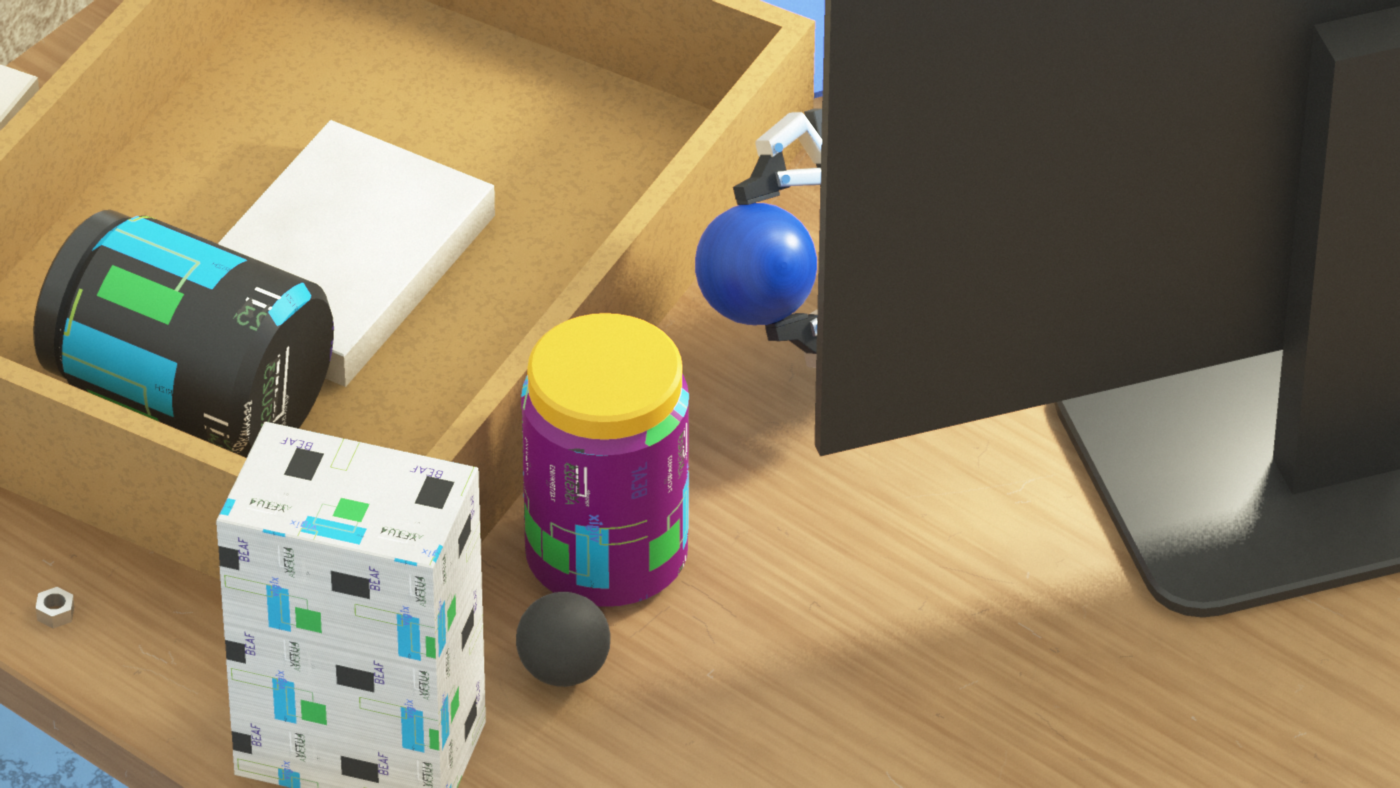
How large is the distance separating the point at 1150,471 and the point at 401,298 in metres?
0.368

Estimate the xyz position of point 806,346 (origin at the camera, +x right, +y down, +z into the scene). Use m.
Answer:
(0.049, -0.022, 2.964)

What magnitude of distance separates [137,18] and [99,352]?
0.723ft

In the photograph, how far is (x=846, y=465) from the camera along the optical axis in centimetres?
299.7

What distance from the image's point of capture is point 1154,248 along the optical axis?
2.865 m

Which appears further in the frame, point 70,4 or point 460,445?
point 70,4

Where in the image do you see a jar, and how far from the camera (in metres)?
(605, 459), 2.856 metres

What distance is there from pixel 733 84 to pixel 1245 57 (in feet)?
1.354

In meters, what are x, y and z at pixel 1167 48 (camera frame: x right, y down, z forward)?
(0.203, -0.150, 2.780)

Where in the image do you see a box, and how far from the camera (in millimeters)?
(364, 233), 3072 millimeters

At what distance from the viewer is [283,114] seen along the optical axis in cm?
316.3

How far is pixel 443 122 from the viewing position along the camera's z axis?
316.0cm

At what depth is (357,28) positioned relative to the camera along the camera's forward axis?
3209 millimetres

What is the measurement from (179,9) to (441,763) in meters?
0.504

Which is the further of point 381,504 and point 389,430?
point 389,430

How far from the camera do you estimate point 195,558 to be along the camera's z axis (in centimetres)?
294.2

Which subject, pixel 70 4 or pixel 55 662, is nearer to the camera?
pixel 55 662

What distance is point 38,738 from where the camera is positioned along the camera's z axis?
147.90 inches

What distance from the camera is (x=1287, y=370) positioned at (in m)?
2.937
